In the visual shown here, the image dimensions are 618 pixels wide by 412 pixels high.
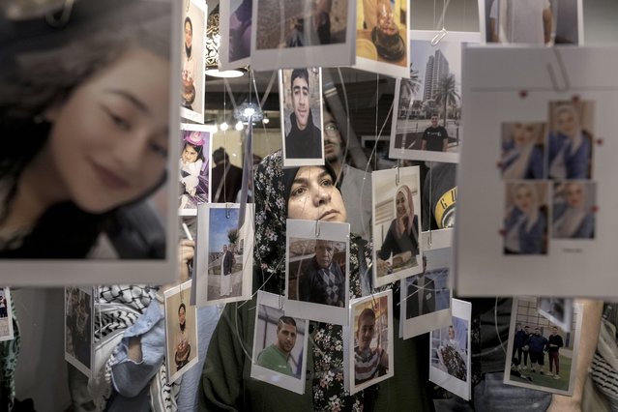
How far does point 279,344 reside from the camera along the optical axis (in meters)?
1.25

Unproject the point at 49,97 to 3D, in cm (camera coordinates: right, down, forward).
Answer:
(-24, -10, 60)

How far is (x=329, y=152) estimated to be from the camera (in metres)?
1.47

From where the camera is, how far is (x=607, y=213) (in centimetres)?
62

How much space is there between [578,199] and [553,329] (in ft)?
2.07

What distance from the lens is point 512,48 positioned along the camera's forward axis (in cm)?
63

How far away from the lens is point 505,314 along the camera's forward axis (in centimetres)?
135

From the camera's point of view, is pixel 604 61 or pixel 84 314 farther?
pixel 84 314

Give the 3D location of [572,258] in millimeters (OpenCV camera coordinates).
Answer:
(254, 51, 621)

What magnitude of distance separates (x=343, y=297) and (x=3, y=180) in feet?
2.12

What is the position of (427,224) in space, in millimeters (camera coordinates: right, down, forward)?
(250, 40, 1354)

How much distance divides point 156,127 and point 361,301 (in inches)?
28.3

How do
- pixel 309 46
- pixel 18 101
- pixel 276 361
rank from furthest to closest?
pixel 276 361 > pixel 309 46 > pixel 18 101

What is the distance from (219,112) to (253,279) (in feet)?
1.32

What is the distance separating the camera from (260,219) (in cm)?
156

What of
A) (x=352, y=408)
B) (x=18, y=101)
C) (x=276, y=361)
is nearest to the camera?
(x=18, y=101)

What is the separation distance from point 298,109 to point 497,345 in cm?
71

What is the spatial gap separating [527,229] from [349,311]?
1.88 feet

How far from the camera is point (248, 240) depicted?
4.19 feet

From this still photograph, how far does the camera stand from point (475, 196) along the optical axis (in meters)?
0.62

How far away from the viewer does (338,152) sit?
1.48 meters

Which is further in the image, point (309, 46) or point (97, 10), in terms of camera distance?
point (309, 46)

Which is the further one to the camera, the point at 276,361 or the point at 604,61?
the point at 276,361
